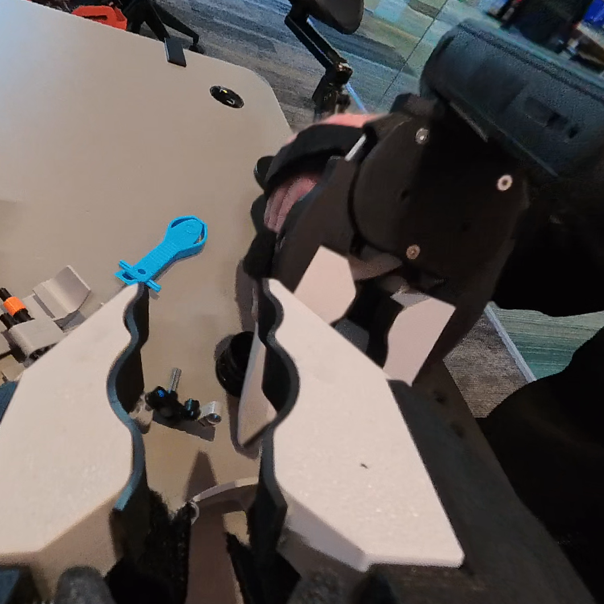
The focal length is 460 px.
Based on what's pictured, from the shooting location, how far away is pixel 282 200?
0.235 meters

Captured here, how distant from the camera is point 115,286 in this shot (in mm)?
244

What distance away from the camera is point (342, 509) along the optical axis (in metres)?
0.069

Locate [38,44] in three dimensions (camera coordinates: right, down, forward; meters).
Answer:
(-0.220, -0.213, 0.356)

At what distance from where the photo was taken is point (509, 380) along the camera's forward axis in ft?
6.038

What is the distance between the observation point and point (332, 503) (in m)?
0.069

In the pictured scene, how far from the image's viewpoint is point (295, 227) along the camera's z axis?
0.183 m

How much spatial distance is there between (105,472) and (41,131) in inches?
12.13

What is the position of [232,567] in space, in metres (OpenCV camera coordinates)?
(-0.031, 0.113, 0.185)

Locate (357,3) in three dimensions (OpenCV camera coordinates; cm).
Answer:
(4.6, -30.1, 51.2)

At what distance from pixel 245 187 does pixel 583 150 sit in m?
0.280

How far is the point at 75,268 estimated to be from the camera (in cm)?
23.8

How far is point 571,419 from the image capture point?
0.354 m

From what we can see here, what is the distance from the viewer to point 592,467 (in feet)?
1.015
